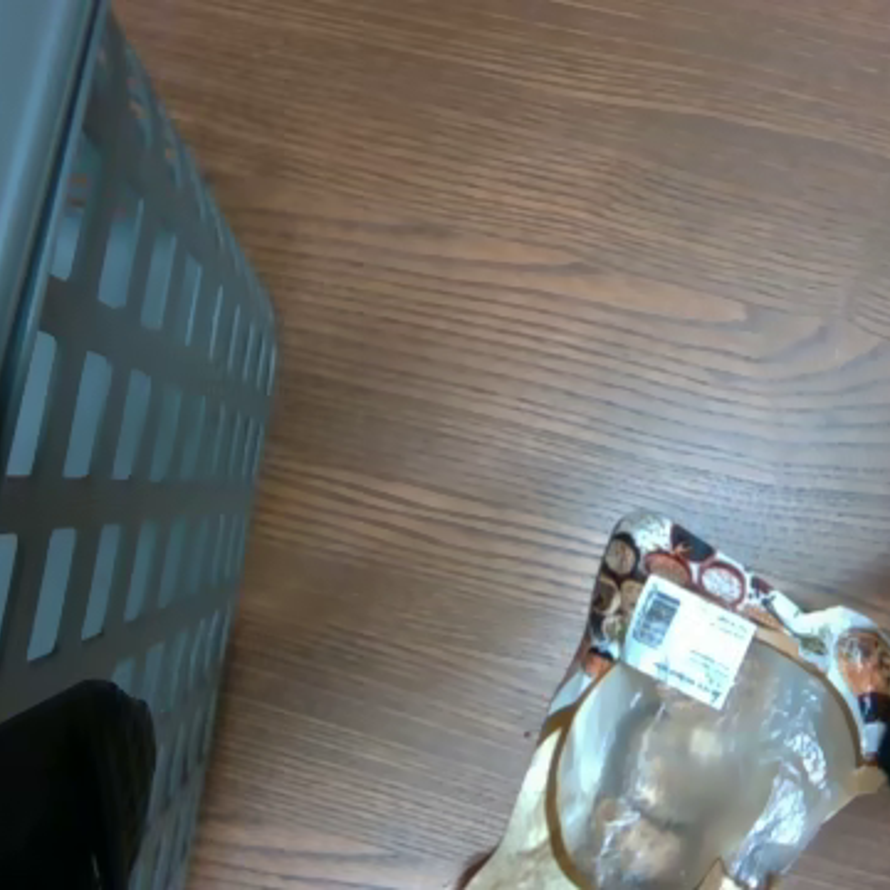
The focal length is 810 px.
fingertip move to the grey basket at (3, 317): left 7 cm, up 4 cm, forward 3 cm
